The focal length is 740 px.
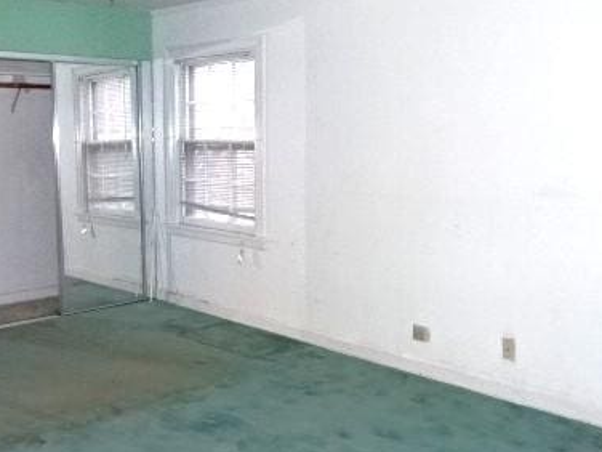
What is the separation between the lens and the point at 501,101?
3821mm

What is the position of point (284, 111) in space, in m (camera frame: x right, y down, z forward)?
(-0.11, -0.75, 4.86)

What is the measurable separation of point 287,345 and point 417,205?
1.32 metres

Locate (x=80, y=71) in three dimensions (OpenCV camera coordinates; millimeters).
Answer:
(-1725, -1211, 5663)

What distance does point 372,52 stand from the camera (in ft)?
14.2

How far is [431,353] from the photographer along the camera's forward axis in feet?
14.0

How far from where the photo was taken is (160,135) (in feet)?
19.0

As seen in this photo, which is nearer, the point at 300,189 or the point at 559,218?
the point at 559,218

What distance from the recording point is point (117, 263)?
599 centimetres

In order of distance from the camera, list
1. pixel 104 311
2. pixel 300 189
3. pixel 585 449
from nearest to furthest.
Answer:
pixel 585 449 < pixel 300 189 < pixel 104 311

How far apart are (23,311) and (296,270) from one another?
239 cm

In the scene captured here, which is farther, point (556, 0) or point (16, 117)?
point (16, 117)

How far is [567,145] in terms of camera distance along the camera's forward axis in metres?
3.61

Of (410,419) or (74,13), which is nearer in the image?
(410,419)

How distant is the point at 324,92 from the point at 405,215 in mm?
957

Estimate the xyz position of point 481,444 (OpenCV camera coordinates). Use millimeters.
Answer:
(791, 965, 3391)

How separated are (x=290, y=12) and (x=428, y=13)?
1.05 metres

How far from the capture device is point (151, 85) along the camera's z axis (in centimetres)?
584

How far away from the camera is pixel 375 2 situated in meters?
4.29

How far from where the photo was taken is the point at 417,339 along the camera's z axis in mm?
4321

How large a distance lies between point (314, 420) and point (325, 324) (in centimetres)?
122

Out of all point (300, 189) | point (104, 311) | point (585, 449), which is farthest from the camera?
point (104, 311)

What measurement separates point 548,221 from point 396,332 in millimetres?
1149
